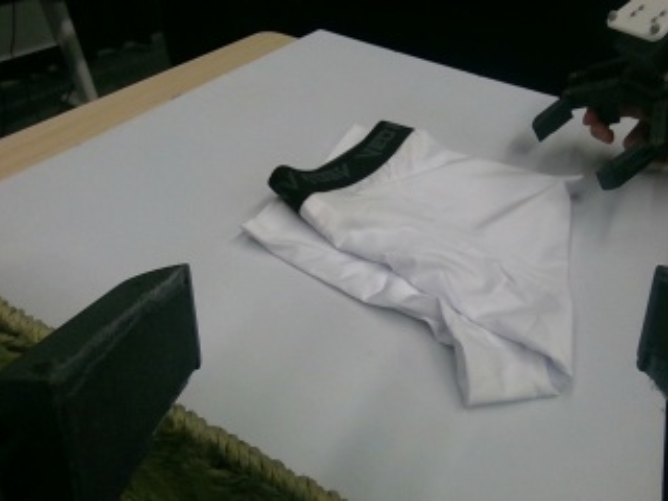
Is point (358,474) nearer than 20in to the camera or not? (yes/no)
Yes

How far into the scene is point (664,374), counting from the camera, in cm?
Around 7.6cm.

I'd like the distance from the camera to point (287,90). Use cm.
Approximately 52.3cm.

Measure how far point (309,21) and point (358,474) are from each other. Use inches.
Just about 48.2in.

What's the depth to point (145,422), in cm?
The depth is 7.3cm.

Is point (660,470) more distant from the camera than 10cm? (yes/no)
Yes

